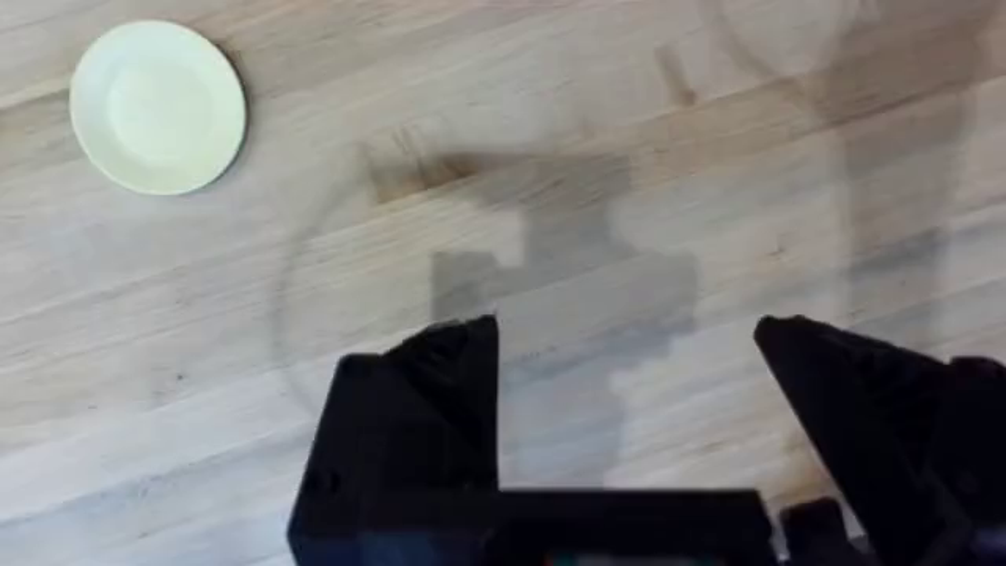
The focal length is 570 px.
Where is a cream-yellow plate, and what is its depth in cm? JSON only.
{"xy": [159, 107], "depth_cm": 39.1}
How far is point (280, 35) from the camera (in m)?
0.391
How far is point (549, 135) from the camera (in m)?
0.405
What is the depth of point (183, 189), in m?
0.396
